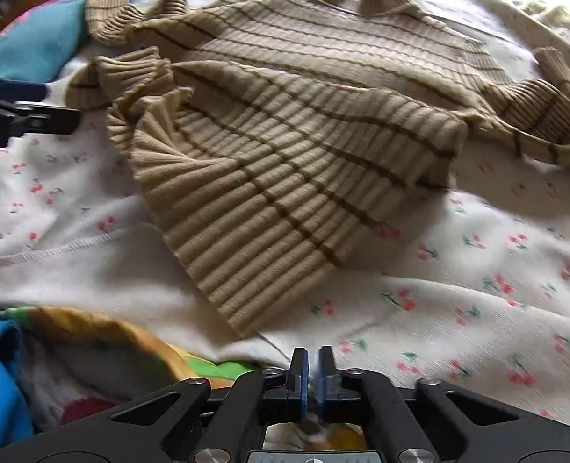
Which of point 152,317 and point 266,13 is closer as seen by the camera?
point 152,317

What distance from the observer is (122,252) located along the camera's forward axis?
0.210m

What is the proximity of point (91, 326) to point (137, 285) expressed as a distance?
41 millimetres

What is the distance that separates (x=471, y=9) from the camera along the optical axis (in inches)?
15.13

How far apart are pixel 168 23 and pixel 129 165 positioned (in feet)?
0.686

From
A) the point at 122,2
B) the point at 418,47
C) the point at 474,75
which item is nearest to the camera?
the point at 474,75

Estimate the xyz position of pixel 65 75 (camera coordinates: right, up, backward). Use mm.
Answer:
(-288, 210, -356)

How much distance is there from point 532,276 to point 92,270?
0.907ft

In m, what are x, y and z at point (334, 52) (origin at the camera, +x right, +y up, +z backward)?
(0.043, 0.172, -0.299)

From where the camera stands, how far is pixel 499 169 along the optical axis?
0.747 ft

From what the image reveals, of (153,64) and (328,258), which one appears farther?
(153,64)

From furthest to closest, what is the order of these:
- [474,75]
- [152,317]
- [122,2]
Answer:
1. [122,2]
2. [474,75]
3. [152,317]

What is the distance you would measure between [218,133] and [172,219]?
3.38 inches

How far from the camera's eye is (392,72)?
269 mm

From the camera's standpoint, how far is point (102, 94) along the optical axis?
291mm

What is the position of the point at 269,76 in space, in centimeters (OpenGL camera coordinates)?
(-1.5, 12.7, -26.6)

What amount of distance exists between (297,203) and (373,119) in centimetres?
7.7

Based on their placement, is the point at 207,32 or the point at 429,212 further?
the point at 207,32

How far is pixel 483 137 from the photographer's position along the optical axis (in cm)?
23.5

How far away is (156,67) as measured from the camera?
0.285 meters

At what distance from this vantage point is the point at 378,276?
18.2cm

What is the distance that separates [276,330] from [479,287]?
112 mm

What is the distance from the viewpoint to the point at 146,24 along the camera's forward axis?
0.328 metres
